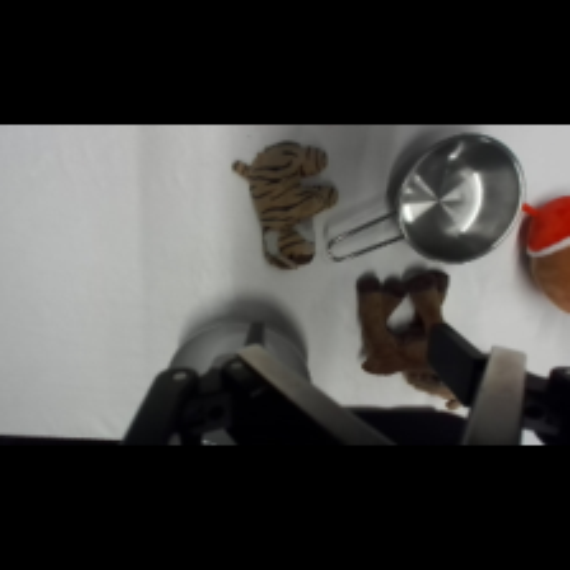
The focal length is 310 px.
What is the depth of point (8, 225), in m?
0.380
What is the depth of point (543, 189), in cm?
37.9
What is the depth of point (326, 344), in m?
0.434
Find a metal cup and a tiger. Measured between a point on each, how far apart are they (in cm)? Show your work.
Metal cup: pixel (456, 197), depth ≈ 37.6 cm
Tiger: pixel (286, 197), depth ≈ 32.5 cm
Offset across the image ≈ 20.9 cm
Depth offset = 37.6 - 32.5 = 5.1 cm
Total distance = √(offset across the image² + depth offset²) = √(20.9² + 5.1²) = 21.5 cm
